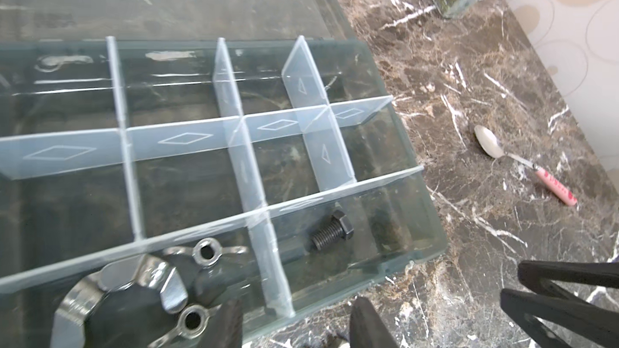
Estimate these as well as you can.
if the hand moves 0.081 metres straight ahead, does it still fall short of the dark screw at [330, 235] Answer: yes
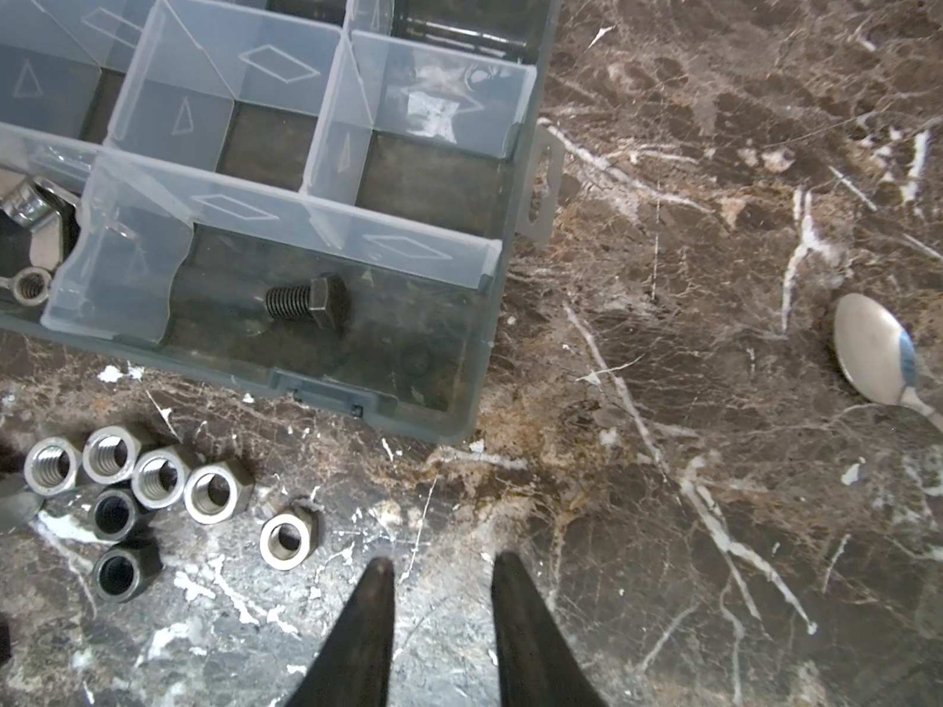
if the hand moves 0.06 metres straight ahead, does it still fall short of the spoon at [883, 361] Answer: yes
